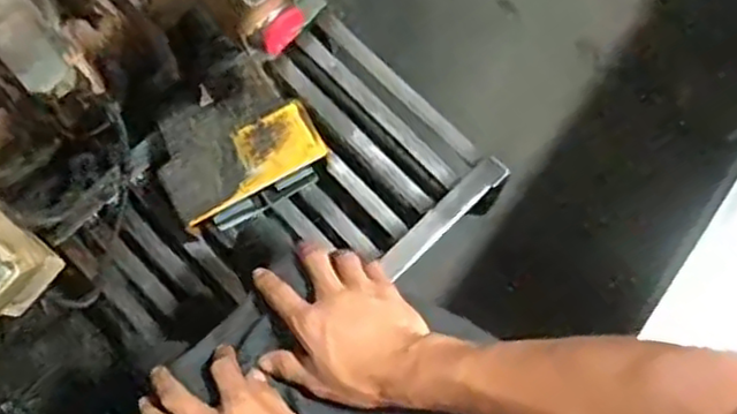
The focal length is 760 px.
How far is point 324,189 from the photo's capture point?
1.196 meters

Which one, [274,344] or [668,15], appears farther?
[668,15]

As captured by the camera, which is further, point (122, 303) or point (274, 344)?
point (122, 303)

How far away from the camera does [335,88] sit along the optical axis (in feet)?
4.047

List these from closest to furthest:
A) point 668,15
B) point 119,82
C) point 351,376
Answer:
point 351,376 → point 119,82 → point 668,15

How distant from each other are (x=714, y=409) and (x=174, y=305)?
36.72 inches

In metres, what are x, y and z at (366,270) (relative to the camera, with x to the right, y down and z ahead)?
(-0.002, 0.054, 0.652)

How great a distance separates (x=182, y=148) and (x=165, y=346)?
0.321 meters

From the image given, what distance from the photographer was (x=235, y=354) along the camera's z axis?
651 millimetres

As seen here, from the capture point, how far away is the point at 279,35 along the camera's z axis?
1.242m

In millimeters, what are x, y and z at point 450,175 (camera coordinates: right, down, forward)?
(132, -50, 1220)

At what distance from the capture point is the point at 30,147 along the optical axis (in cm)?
123.9

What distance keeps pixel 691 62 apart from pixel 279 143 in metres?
0.836

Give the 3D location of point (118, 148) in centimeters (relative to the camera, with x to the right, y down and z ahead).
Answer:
(-40.5, -9.5, 122.8)

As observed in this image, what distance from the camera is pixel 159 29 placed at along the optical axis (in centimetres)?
115.4

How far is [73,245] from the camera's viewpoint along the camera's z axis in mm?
1233

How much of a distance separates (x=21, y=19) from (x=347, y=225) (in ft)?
2.068

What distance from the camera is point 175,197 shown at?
1.079 metres

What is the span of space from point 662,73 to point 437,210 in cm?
54.1

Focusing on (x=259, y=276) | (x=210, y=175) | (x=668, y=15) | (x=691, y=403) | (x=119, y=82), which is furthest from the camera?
(x=668, y=15)

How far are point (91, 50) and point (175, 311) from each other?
1.389 feet

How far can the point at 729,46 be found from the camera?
137.4 cm

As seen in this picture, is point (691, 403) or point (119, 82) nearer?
point (691, 403)
